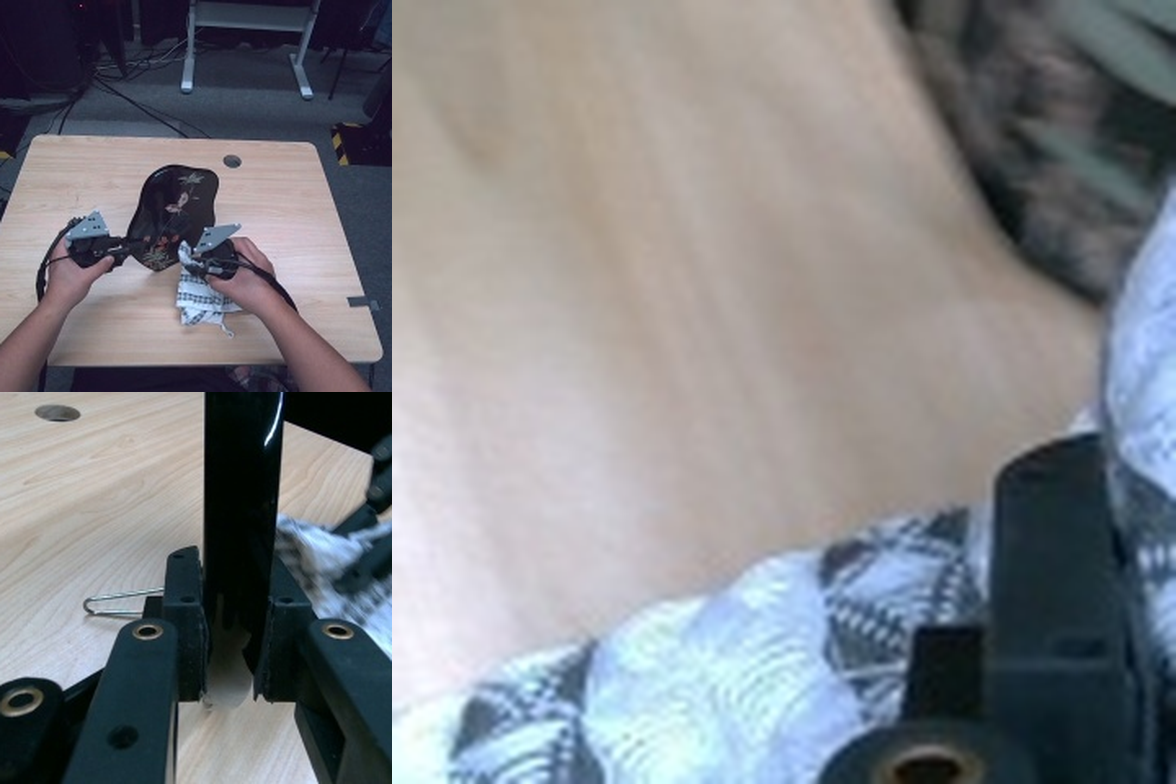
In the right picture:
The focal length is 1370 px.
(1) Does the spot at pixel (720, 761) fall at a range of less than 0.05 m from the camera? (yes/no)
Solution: No
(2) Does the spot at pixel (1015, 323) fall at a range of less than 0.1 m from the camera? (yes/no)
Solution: No
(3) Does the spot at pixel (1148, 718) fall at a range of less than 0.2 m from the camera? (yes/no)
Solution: Yes
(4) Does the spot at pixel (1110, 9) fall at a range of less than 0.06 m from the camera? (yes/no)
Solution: No
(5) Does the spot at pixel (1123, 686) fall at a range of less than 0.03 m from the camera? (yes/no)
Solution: No
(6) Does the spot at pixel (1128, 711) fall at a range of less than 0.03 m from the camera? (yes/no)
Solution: No
